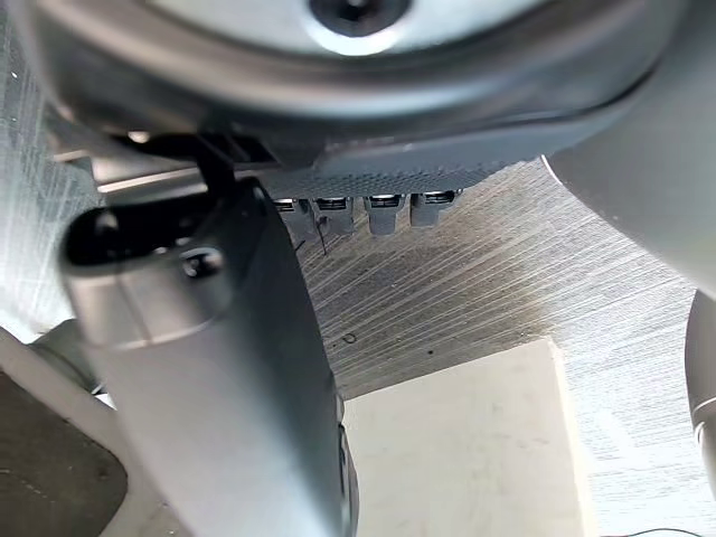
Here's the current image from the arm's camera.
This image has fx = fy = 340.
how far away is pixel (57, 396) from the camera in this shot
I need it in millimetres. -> 247
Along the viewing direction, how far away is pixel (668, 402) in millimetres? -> 864
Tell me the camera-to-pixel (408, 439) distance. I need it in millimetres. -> 796
